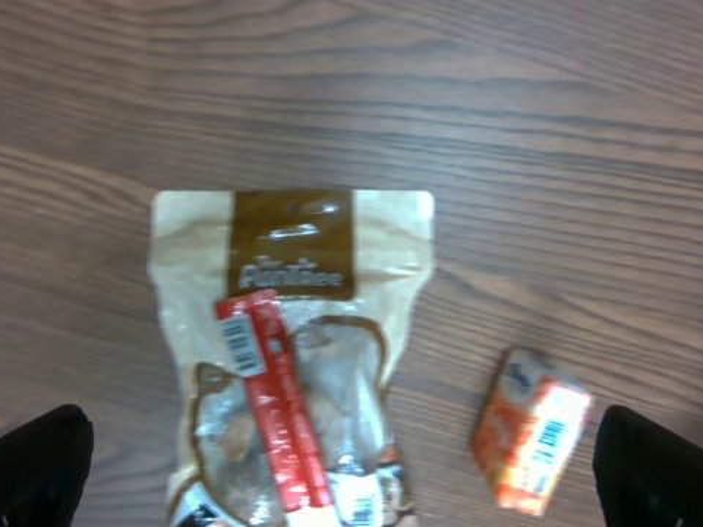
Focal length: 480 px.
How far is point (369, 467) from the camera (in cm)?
27.0
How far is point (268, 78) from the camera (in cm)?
26.1
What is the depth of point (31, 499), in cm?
7.5
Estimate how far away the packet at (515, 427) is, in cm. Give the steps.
Actual size: about 5.3 cm
Edges: (483, 414), (573, 450)
Size in the image = sqrt((573 - 483)^2 + (450 - 414)^2) = 97 px
Depth = focal length * actual size / size in the image = 480 * 5.3 / 97 = 26.2 cm
